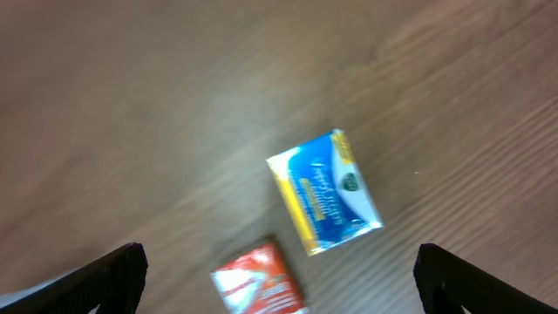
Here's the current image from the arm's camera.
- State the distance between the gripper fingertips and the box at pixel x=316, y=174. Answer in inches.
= 8.2
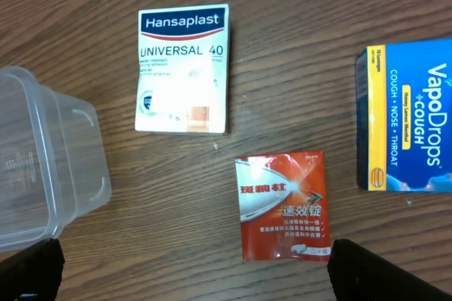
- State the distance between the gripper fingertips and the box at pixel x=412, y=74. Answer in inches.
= 8.6
